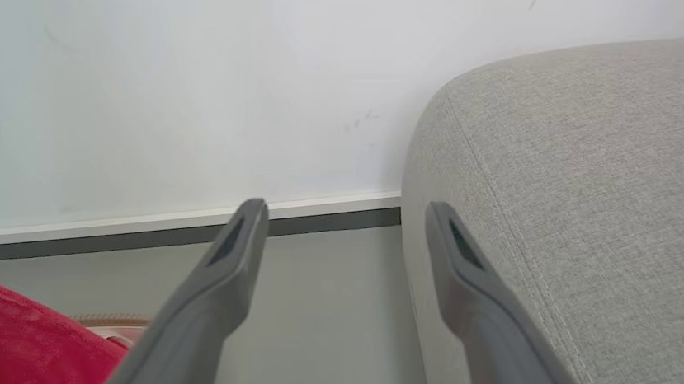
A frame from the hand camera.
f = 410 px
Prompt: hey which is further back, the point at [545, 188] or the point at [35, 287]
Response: point at [35, 287]

